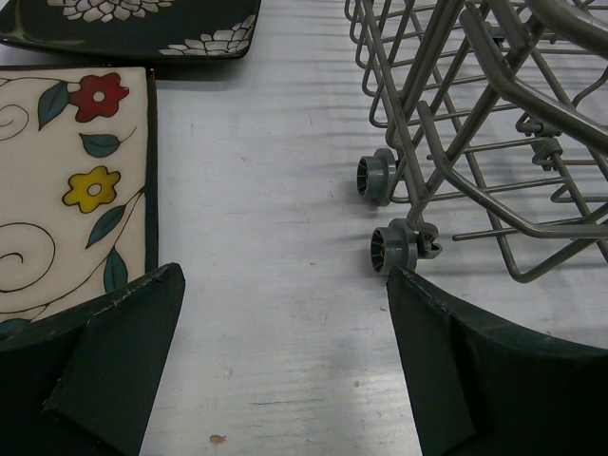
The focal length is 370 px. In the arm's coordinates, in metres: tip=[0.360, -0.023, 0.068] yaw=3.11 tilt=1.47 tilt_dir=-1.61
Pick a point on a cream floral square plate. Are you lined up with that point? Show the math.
Cream floral square plate: at (79, 220)
Where the gripper would land if lowered vertically: (276, 324)
Gap right in the picture ≈ -0.115 m
Gap up in the picture ≈ 0.052 m
Picture right, in the arm's axes = (cos(yaw), sin(yaw)) = (cos(3.11), sin(3.11)) = (-1.000, 0.032)
Picture up, in the arm's axes = (-sin(yaw), cos(yaw)) = (-0.032, -1.000)
Move = gap right × picture right + gap up × picture up = -0.115 × (-1.000, 0.032) + 0.052 × (-0.032, -1.000) = (0.113, -0.056) m
Goal = tip + move = (0.360, -0.023) + (0.113, -0.056) = (0.473, -0.079) m
Length of the move = √(0.113² + (-0.056)²) = 0.126 m
Lined up (within 0.02 m)? 0.126 ≥ 0.02, so no
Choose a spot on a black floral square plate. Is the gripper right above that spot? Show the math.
Black floral square plate: at (140, 30)
Where the gripper would land if lowered vertically: (276, 324)
Gap right in the picture ≈ -0.125 m
Gap up in the picture ≈ 0.240 m
Picture right, in the arm's axes = (cos(yaw), sin(yaw)) = (cos(3.11), sin(3.11)) = (-1.000, 0.032)
Picture up, in the arm's axes = (-sin(yaw), cos(yaw)) = (-0.032, -1.000)
Move = gap right × picture right + gap up × picture up = -0.125 × (-1.000, 0.032) + 0.240 × (-0.032, -1.000) = (0.117, -0.244) m
Goal = tip + move = (0.360, -0.023) + (0.117, -0.244) = (0.477, -0.267) m
Length of the move = √(0.117² + (-0.244)²) = 0.271 m
Lined up (within 0.02 m)? 0.271 ≥ 0.02, so no
